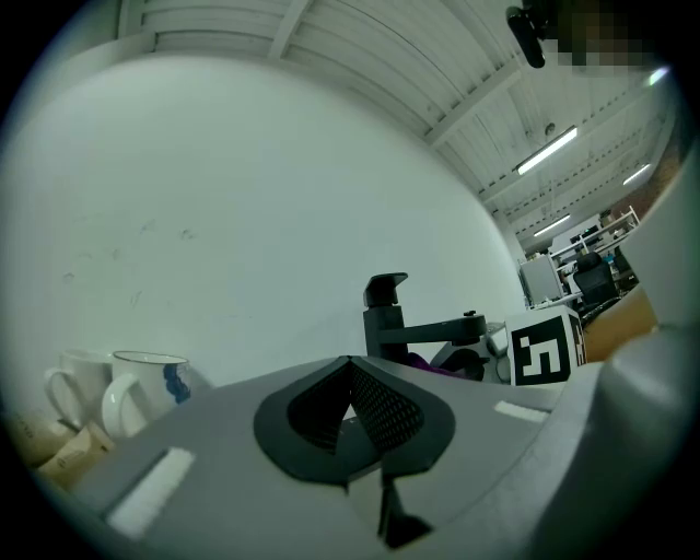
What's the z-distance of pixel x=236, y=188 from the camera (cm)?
I'd estimate 22.9cm.

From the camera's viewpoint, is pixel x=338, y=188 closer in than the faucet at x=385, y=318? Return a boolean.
False

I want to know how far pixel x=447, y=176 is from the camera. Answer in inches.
Pixel x=447, y=176 sits about 50.1in away.

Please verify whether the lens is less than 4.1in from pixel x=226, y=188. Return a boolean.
False

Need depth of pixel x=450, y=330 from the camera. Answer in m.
It's about 0.109m away.

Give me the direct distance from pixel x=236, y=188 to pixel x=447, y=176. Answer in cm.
Around 171.4cm.

